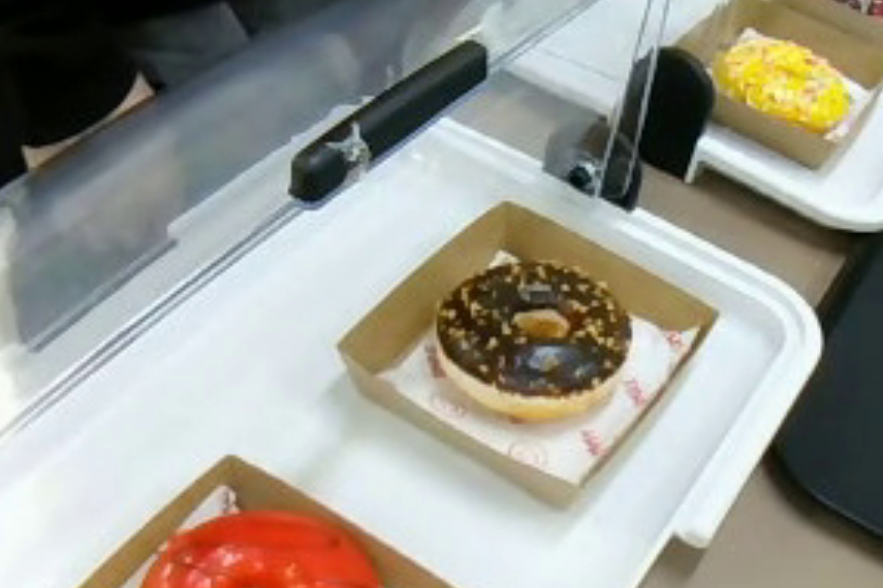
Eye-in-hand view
**Toward the yellow donut at (773, 75): does the red donut at (286, 564) go closer to the camera or farther from the camera?
[A] farther
[B] closer**
[A] farther

**Regarding the picture, is the yellow donut at (773, 75) down or up from the chocolate donut at (534, 338)?
[A] down
[B] up**
[B] up

**Is a finger opening of 0.06 m too small for the chocolate donut at (534, 338)?
[A] Yes
[B] No**
[A] Yes

**The red donut at (286, 564) remains still. In the picture, must the yellow donut at (773, 75) travel down or up to get to it?
[A] up
[B] down**
[B] down

**left or right: which way does the chocolate donut at (534, 338) go to reach the red donut at (286, 564)?
[A] right
[B] left**
[B] left

